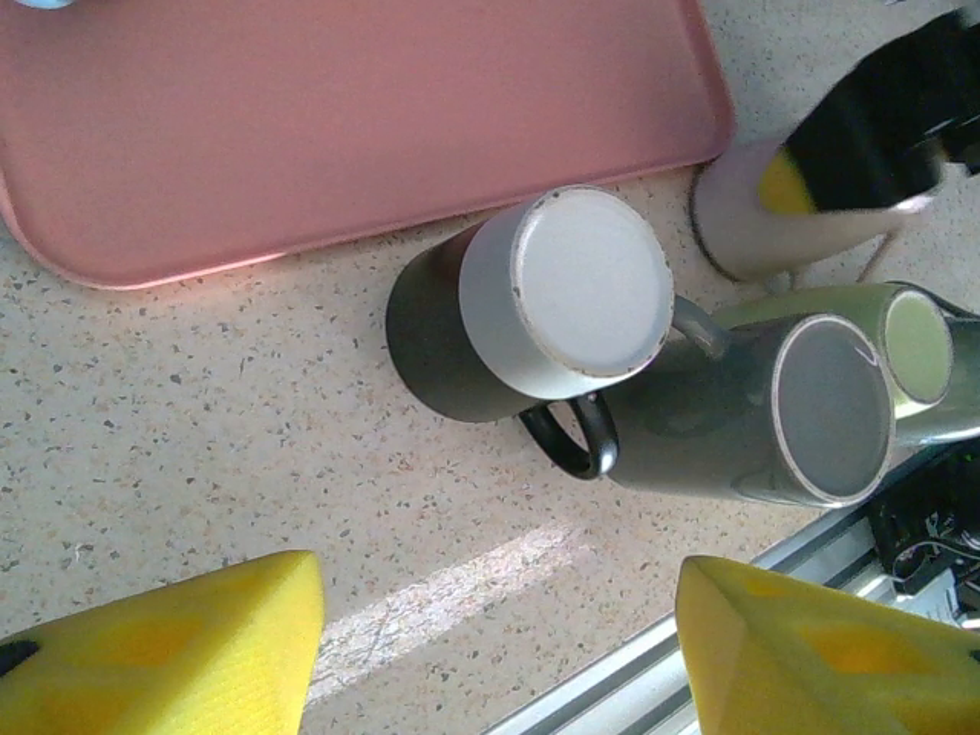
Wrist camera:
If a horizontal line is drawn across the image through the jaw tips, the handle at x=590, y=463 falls above it.
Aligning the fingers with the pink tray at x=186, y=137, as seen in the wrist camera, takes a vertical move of 4.7 cm up.
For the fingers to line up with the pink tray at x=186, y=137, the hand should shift 12.8 cm to the left.
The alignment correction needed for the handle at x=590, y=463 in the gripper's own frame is 3.9 cm to the right and 8.1 cm down.
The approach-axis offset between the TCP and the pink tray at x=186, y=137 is 18.6 cm.
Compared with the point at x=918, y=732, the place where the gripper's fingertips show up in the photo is higher.
